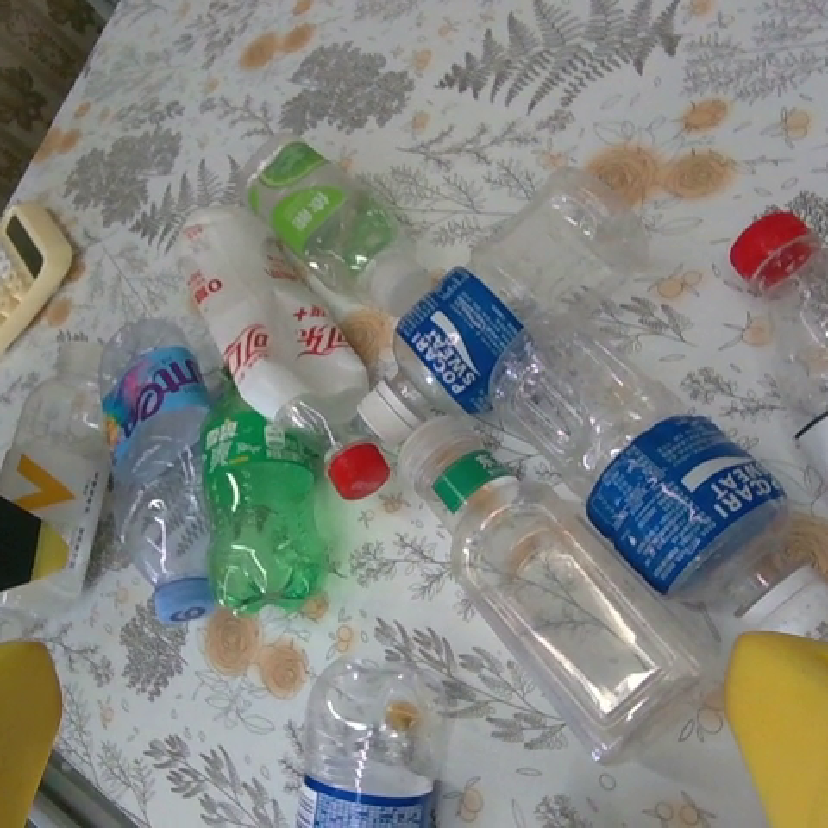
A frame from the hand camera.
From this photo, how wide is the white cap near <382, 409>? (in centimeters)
around 2.1 cm

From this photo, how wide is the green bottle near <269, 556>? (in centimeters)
around 5.6 cm

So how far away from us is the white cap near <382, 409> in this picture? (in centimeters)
around 33.9 cm

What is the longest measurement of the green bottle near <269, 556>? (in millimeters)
around 98 mm

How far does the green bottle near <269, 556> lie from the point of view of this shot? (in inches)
around 13.2 in

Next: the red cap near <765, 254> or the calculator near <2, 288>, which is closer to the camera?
the red cap

